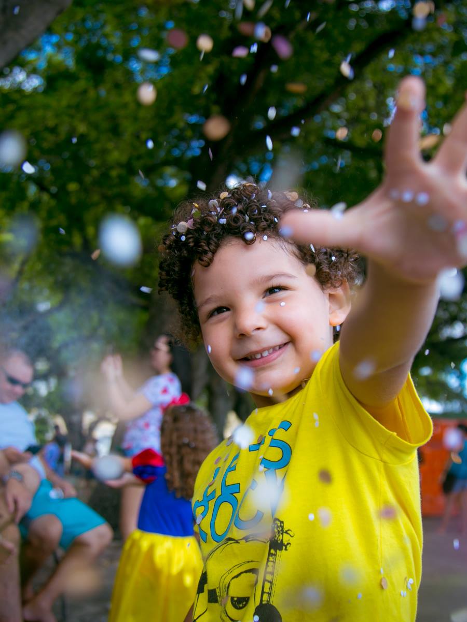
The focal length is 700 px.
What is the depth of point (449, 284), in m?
1.114
